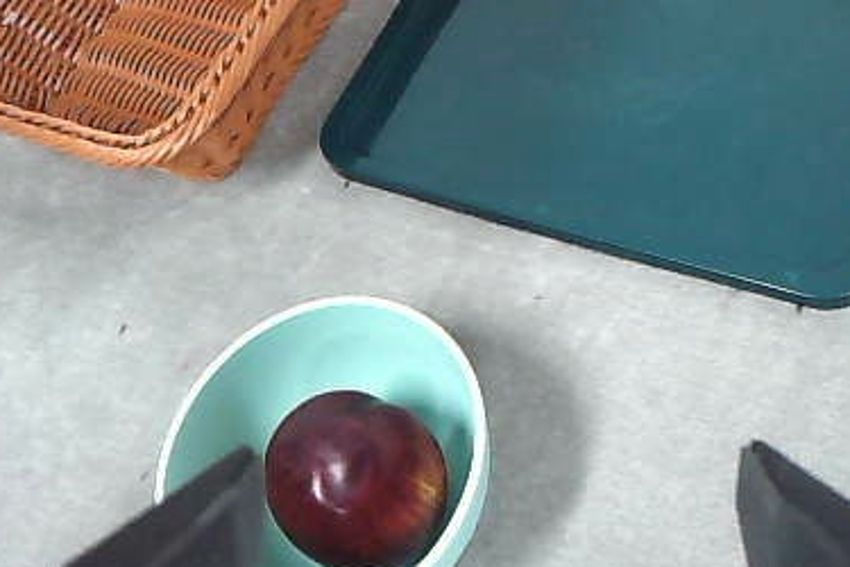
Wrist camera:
Compute the lateral displacement of the plum at <359, 481> from the center of the fingertips.
A: right by 4.6 cm
B: left by 4.6 cm
Answer:
B
Up-down offset from the TCP line to the plum at <359, 481>, per the wrist camera?
A: down by 12.7 cm
B: up by 12.7 cm
Answer:
A
Must the end effector translate rightward to align with the bowl at <345, 345>?
A: No
B: Yes
Answer:
A
Need depth of the bowl at <345, 345> from the camera.
A: 99.0 cm
B: 25.2 cm
C: 62.8 cm
D: 39.8 cm
Answer:
D
